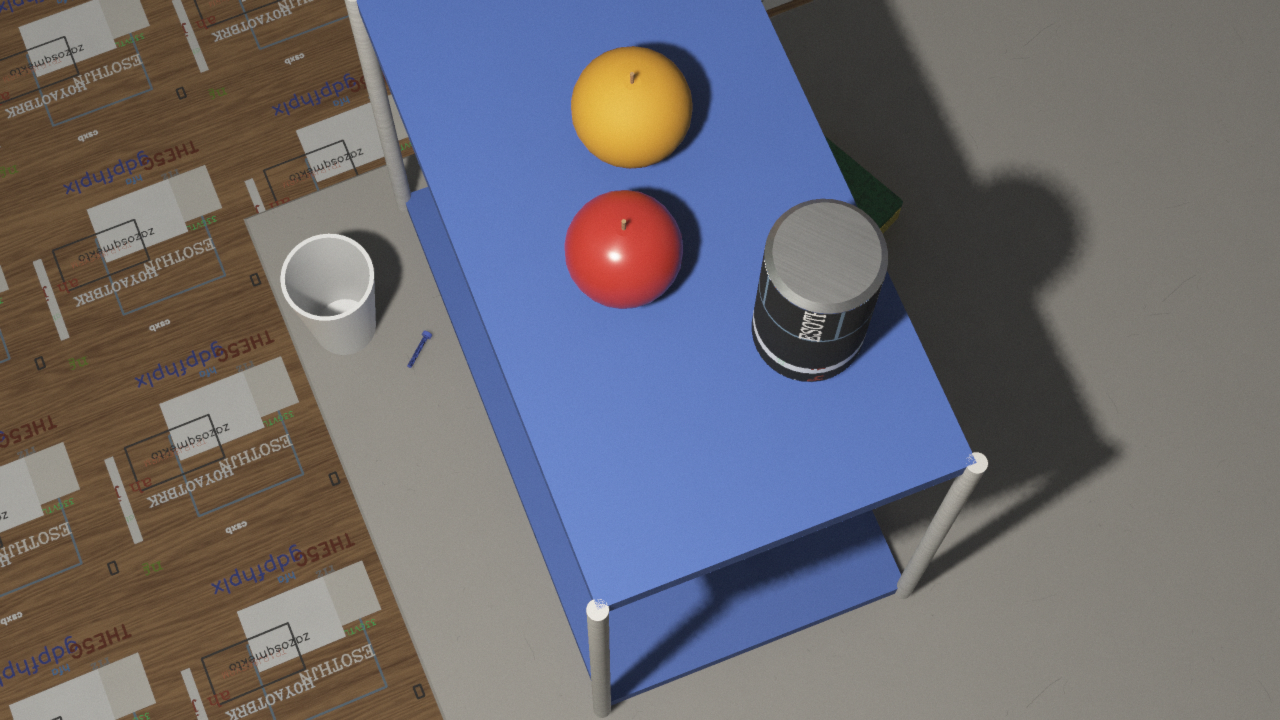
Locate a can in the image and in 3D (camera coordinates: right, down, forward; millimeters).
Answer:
[818, 289], at (94, -37, 1093)

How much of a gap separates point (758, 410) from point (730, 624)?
318 millimetres

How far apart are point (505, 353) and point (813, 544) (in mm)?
376

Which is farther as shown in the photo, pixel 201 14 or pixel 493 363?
pixel 201 14

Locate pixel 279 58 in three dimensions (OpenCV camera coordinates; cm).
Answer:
(-43.8, -36.6, 251.9)

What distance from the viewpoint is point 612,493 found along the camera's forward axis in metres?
1.18

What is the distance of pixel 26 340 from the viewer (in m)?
2.40

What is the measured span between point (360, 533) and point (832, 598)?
95.8cm

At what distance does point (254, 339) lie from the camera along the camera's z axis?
240.0 centimetres

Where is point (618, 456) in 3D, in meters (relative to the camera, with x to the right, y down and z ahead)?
(-0.012, 0.055, 1.189)

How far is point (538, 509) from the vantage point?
4.923ft

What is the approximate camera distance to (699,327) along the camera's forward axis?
121.5 centimetres

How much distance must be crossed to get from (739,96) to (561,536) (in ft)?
1.27

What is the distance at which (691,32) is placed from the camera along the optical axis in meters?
1.28

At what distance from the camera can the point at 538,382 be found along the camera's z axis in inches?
47.36

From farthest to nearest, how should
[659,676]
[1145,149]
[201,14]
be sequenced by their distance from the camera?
[201,14], [1145,149], [659,676]

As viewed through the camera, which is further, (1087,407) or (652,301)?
(1087,407)

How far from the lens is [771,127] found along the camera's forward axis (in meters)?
1.26
